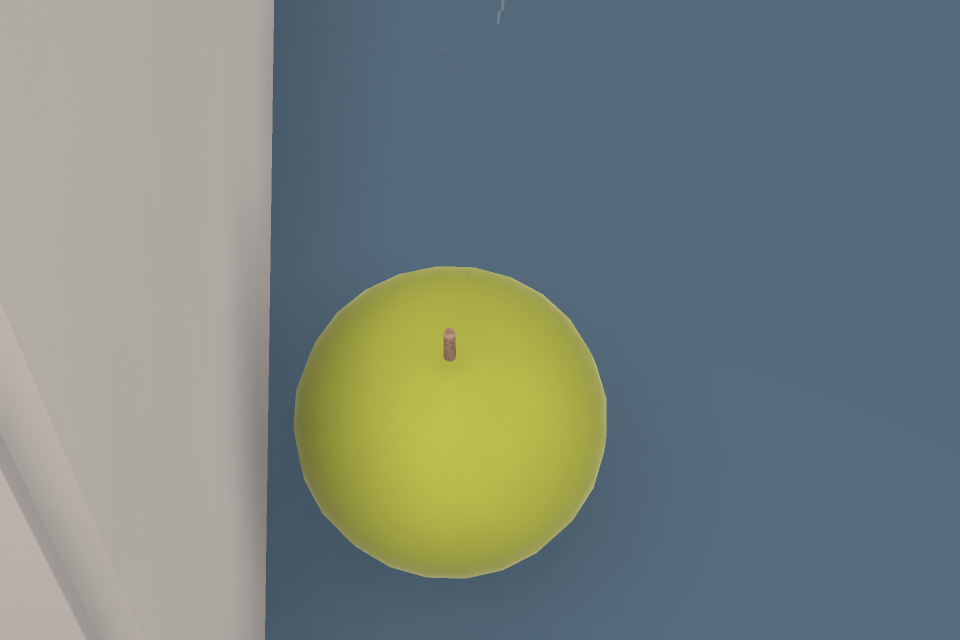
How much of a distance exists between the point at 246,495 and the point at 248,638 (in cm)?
2.9

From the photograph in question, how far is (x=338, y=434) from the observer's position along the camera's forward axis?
0.419 m

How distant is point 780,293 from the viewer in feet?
1.627

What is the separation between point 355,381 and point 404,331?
0.015 meters

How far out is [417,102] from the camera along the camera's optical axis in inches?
20.52

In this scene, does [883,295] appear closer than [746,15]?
Yes

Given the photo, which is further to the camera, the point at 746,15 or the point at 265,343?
the point at 746,15

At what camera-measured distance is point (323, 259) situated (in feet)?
1.639

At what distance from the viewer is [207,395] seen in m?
0.353

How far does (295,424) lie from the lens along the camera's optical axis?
0.437 metres

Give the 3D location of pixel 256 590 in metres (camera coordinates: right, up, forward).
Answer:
(-0.048, -0.058, 0.436)

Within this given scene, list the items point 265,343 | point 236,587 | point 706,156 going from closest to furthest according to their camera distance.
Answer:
point 236,587 < point 265,343 < point 706,156

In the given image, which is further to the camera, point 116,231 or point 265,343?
point 265,343

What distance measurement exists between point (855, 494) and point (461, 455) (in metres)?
0.110

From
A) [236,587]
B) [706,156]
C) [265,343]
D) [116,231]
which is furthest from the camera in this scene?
[706,156]

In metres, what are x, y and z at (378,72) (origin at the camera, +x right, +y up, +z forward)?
(-0.026, 0.064, 0.526)

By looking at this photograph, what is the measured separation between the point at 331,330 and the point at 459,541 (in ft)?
0.175

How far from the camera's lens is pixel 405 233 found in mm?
503

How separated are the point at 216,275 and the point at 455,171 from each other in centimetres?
14.7

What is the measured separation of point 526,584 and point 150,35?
8.02 inches

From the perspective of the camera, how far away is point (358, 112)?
0.520 metres

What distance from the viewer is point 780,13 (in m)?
0.535

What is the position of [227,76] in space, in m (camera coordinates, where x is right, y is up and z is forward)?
(-0.050, 0.049, 0.405)
